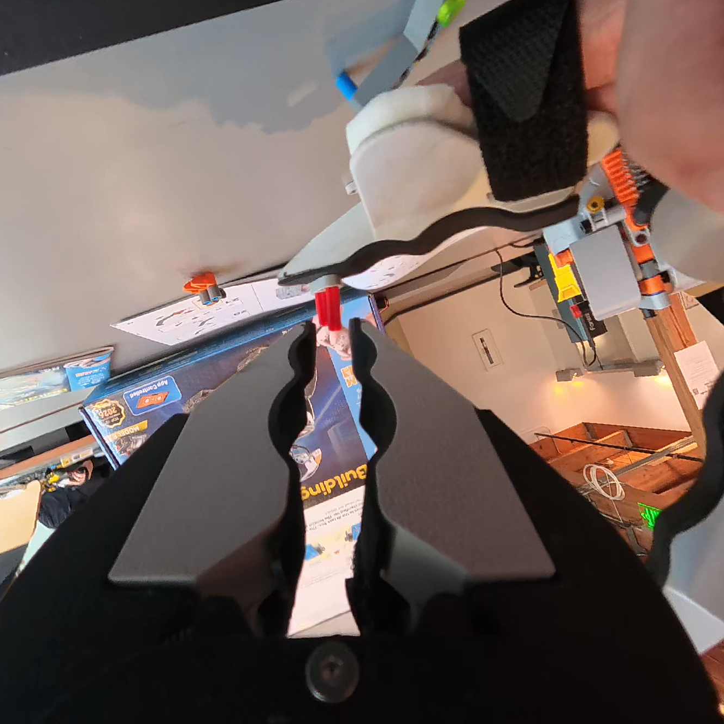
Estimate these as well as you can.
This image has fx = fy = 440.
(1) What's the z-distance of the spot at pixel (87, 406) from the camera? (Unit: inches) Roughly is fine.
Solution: 17
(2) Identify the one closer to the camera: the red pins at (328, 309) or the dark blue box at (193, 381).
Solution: red pins
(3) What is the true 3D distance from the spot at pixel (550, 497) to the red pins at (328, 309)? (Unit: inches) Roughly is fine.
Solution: 4
